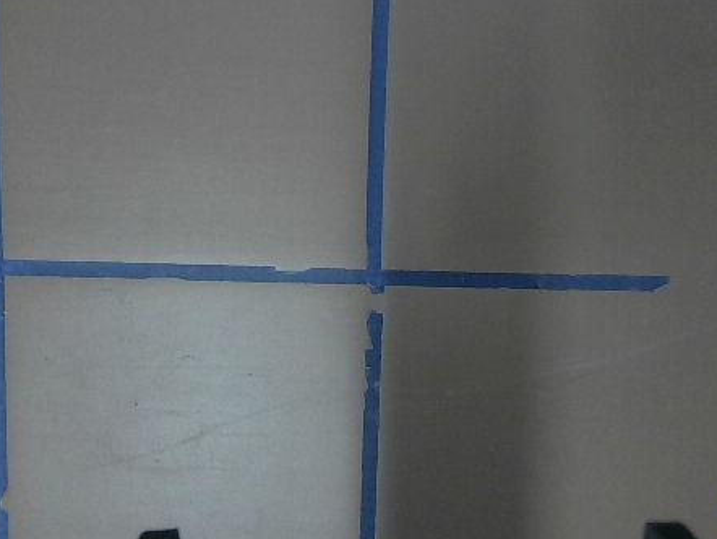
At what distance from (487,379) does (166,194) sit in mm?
235

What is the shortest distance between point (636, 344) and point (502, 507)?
5.38 inches

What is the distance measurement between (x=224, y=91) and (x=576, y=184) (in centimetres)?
22.6

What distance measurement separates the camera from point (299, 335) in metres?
0.480

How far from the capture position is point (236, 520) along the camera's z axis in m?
0.493

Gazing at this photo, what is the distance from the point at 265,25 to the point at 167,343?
208mm

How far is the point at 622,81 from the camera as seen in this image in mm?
464

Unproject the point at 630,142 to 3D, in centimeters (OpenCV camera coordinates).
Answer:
(16.8, -7.9, 46.8)

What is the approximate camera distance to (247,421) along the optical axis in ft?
1.594

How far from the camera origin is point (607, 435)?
1.602 ft

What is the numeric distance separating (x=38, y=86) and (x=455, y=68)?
257mm

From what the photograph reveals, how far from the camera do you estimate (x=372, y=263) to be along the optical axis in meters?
0.475

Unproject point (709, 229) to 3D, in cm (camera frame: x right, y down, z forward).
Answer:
(22.0, -2.5, 47.4)

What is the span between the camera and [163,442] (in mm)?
487

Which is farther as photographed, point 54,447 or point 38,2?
point 54,447

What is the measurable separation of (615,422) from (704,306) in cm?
9.3

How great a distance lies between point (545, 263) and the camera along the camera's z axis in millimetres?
476

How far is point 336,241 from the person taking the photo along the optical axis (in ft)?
1.554

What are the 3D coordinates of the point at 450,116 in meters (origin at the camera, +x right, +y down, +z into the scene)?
(0.057, -0.095, 0.466)
